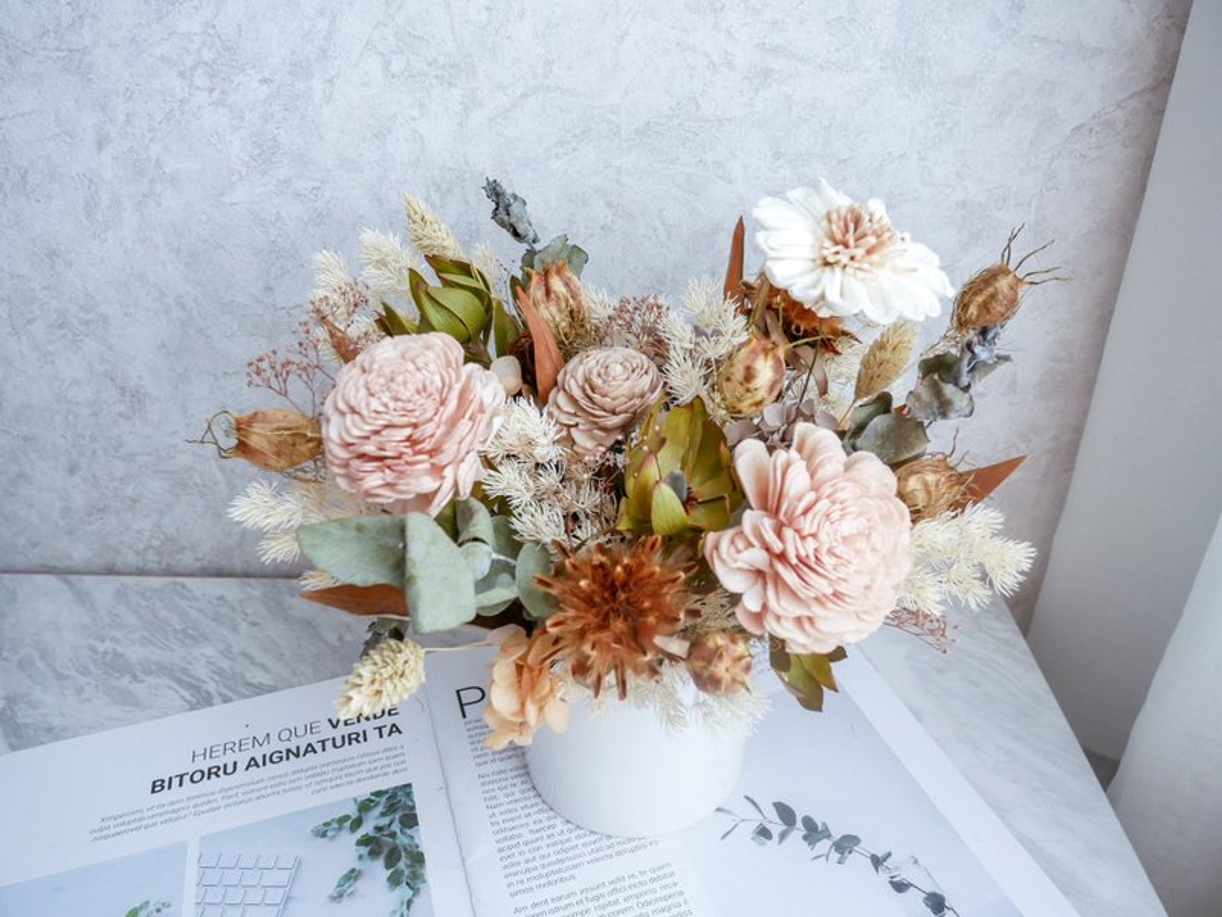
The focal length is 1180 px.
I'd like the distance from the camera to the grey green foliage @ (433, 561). It's about 33.1 cm away.
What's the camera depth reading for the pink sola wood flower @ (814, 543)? 32.9 cm, roughly.
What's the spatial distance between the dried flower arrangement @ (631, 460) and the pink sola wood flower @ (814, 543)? Straight line: 6.7 cm.
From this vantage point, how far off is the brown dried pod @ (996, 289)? Estimated at 35.4 cm.
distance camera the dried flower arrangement It's 36.6 cm away.
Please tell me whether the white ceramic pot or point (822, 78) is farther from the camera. Point (822, 78), I'd say.
